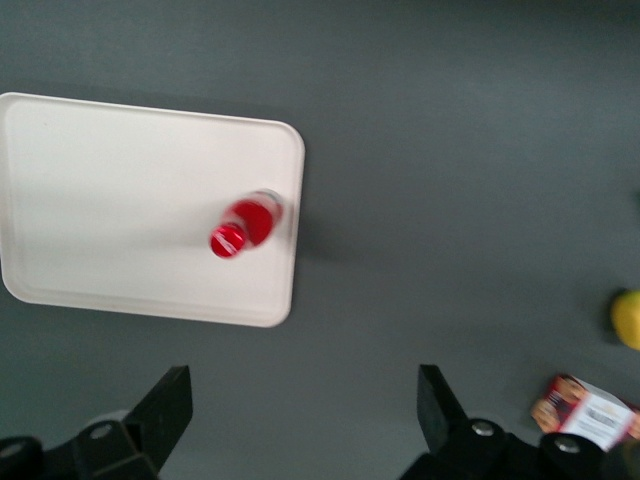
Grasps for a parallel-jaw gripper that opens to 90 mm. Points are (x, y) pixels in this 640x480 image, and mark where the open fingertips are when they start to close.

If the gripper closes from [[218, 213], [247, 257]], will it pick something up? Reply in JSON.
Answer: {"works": true}

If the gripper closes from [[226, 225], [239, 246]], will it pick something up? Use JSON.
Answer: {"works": false, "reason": "too_narrow"}

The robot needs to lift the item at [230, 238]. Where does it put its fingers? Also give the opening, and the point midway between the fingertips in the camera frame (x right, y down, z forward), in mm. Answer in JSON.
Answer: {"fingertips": [[237, 196], [247, 267]], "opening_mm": 64, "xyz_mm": [-73, -6, 341]}

